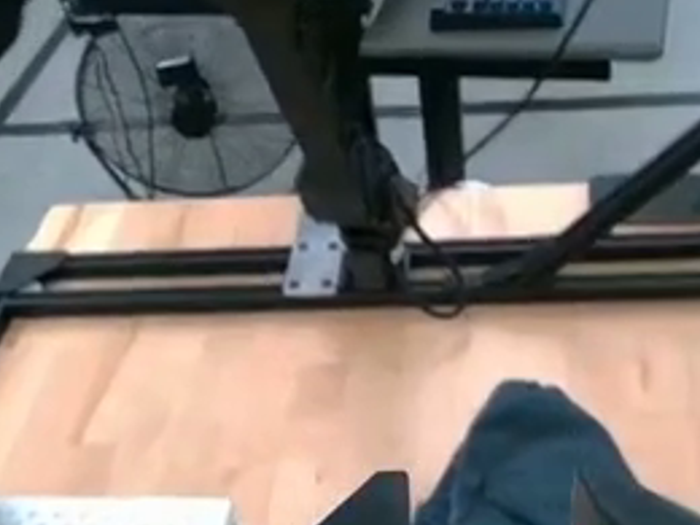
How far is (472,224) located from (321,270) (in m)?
0.17

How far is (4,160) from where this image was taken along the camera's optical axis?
2.75m

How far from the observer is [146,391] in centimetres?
78.0

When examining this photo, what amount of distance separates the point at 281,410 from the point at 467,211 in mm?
303

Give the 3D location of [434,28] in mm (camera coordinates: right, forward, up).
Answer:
(103, 1065, 276)

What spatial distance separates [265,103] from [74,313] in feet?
4.72

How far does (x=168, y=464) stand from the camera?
712mm

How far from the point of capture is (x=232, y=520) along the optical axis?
51.0 centimetres

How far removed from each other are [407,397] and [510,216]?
0.832 ft

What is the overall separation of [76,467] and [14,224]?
6.242 feet

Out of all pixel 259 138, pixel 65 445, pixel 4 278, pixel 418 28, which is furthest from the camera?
pixel 259 138

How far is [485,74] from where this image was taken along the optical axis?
40.75 inches

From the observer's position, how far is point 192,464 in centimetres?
70.9

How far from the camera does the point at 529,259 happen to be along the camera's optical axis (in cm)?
79.0

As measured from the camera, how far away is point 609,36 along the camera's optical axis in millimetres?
1003

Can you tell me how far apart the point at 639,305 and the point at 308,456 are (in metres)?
0.33

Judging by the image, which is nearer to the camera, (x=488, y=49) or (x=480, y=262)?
(x=480, y=262)

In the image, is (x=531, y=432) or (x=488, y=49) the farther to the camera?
(x=488, y=49)

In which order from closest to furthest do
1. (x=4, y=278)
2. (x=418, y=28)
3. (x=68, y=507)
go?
(x=68, y=507)
(x=4, y=278)
(x=418, y=28)

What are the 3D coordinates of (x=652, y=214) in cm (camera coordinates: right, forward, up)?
(29.7, 84.4, 4.7)

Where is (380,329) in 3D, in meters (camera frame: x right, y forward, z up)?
(0.030, 0.798, -0.063)

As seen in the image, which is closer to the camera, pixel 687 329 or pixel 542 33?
pixel 687 329

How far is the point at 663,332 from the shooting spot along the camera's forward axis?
0.75m
